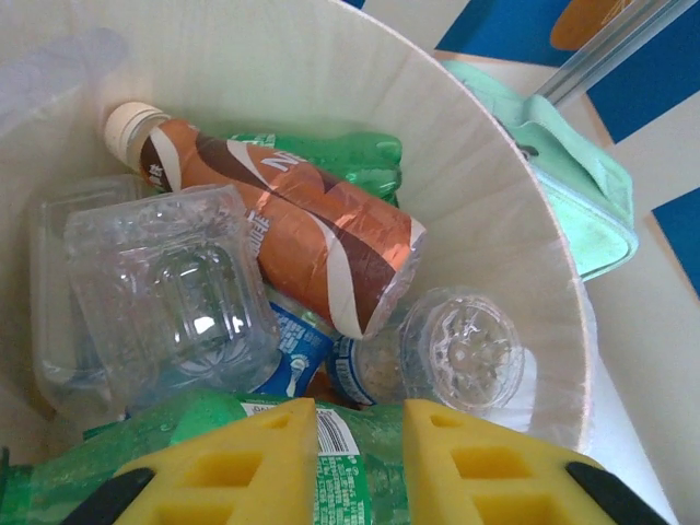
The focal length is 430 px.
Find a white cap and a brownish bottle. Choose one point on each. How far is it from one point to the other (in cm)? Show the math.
White cap: pixel (127, 117), depth ≈ 19.3 cm
Brownish bottle: pixel (339, 251), depth ≈ 16.2 cm
Gap in the image plane ≈ 11.4 cm
Depth gap = 19.3 - 16.2 = 3.1 cm
Straight-line distance = √(gap in the image plane² + depth gap²) = √(11.4² + 3.1²) = 11.8 cm
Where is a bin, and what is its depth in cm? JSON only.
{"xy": [300, 66], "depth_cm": 22.2}
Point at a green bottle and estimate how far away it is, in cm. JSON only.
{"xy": [363, 158], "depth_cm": 23.4}
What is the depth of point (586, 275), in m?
0.429
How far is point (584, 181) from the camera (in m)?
0.365
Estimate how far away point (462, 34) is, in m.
0.518
